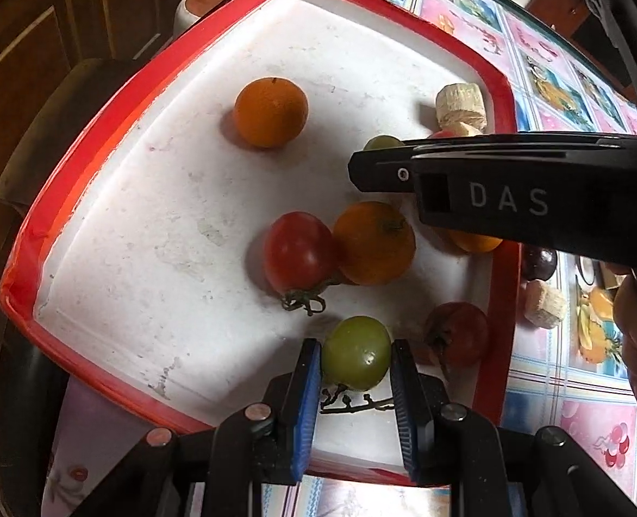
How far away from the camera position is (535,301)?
5.97 inches

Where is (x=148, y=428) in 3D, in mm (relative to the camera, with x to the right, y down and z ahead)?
(-68, 65, 107)

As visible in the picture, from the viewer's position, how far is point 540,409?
148 mm

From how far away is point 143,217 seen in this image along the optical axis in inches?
5.06

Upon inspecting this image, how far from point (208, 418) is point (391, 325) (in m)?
0.086

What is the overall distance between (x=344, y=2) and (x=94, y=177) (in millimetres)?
223

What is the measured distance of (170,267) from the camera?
12.5cm

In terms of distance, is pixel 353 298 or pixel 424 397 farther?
pixel 353 298

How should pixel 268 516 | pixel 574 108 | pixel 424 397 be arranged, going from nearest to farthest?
pixel 424 397
pixel 268 516
pixel 574 108

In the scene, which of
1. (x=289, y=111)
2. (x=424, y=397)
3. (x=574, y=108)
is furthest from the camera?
(x=574, y=108)

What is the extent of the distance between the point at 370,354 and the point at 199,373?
0.210ft

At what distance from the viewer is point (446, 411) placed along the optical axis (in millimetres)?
72

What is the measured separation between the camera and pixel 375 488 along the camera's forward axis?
11.8 cm

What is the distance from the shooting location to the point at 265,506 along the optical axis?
0.347 feet

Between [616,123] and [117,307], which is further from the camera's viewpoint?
[616,123]

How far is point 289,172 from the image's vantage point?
0.155 meters

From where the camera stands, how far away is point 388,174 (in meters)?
0.131

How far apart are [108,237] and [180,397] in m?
0.071

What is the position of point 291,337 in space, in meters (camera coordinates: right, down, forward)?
(-0.011, 0.031, 0.130)

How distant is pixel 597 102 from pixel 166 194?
0.597 meters

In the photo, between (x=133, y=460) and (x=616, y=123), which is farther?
(x=616, y=123)

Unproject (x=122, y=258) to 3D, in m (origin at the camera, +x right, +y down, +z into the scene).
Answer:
(-0.081, 0.000, 0.120)

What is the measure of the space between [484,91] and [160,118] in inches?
9.63
